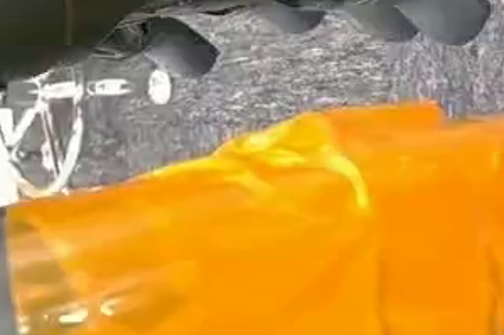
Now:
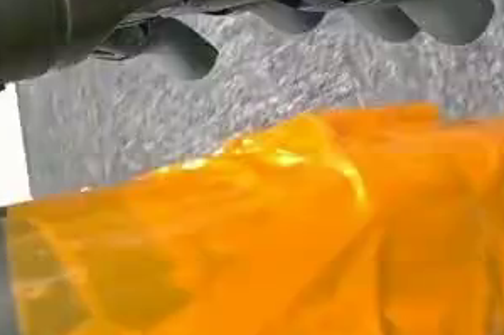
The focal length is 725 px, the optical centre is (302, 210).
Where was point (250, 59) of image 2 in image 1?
out of view
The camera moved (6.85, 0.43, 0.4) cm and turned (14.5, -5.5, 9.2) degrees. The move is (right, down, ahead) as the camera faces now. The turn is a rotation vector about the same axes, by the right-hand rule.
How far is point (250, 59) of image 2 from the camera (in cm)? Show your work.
Match in image 1: out of view, so can't triangulate
Depth ~ 86.5 cm
